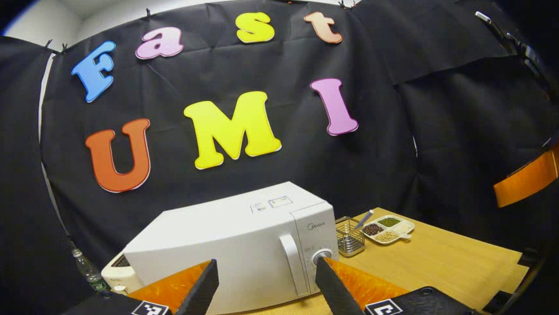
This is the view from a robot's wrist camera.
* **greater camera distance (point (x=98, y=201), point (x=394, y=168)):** Point (x=394, y=168)
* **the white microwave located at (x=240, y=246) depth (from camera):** 0.287 m
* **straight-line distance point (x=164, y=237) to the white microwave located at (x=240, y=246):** 0.146 m
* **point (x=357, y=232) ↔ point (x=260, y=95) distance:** 0.662 m
